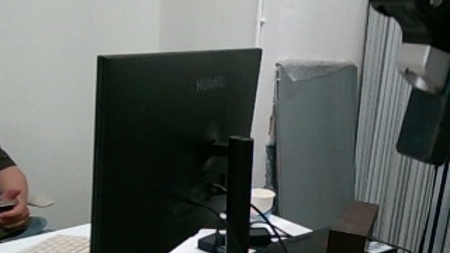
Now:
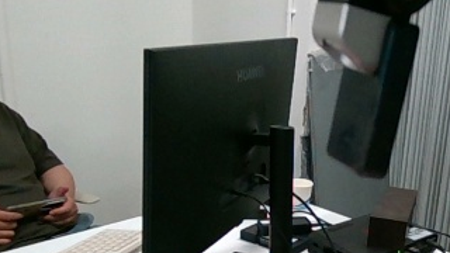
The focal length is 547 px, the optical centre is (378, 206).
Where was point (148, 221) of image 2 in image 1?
[97, 229]
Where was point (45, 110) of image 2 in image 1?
[1, 108]
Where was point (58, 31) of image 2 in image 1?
[17, 28]
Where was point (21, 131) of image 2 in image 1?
out of view
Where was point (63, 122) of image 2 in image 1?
[20, 122]
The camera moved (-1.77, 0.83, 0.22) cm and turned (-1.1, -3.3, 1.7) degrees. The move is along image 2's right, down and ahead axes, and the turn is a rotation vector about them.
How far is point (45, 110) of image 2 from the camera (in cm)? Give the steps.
In image 1: (1, 108)
Lens distortion: too large to triangulate
Depth by eye ≈ 211.9 cm
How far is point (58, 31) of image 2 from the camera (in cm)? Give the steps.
In image 1: (17, 28)
Lens distortion: too large to triangulate
Depth by eye ≈ 208.3 cm
